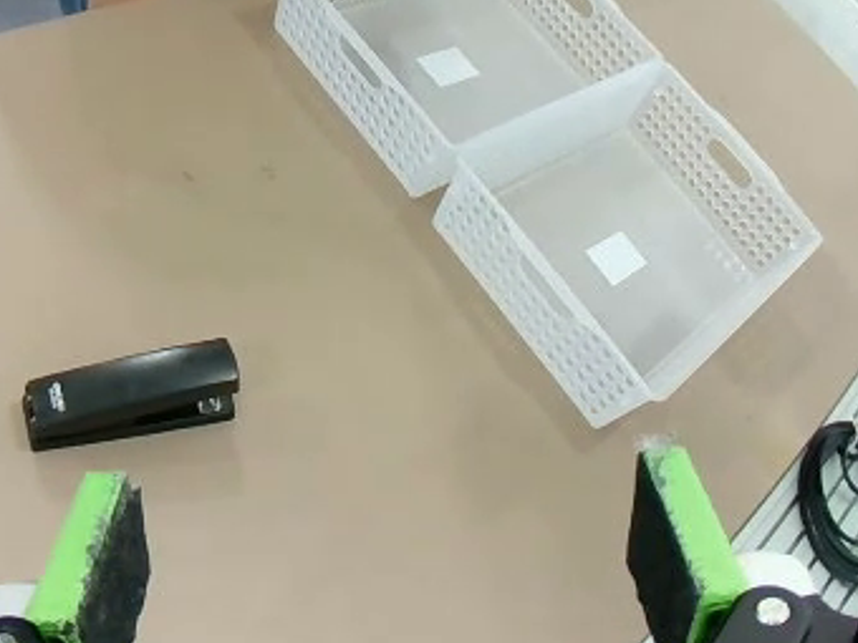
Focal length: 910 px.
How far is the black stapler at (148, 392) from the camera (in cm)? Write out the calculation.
True size: about 11.4 cm
Edges: (26, 415), (237, 376)
Size in pixels = sqrt((237 - 26)^2 + (415 - 376)^2) = 215 px
Distance from the camera = focal length * true size / size in pixels = 910 * 11.4 / 215 = 48.3 cm
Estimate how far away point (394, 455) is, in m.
0.548
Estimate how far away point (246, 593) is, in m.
0.466
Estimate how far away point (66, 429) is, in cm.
45.7
